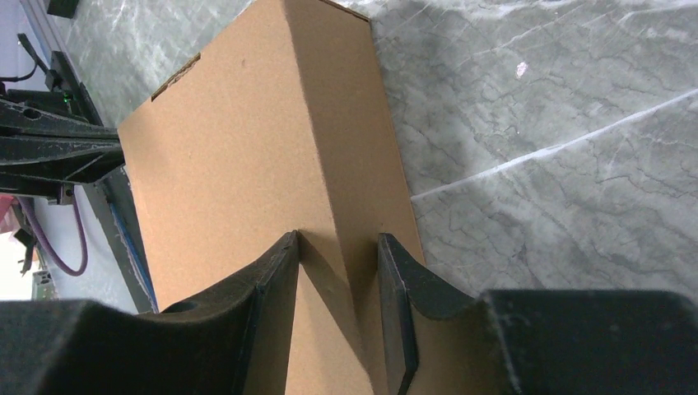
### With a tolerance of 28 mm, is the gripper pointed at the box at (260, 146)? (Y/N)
N

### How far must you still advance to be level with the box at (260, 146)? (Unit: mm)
30 mm

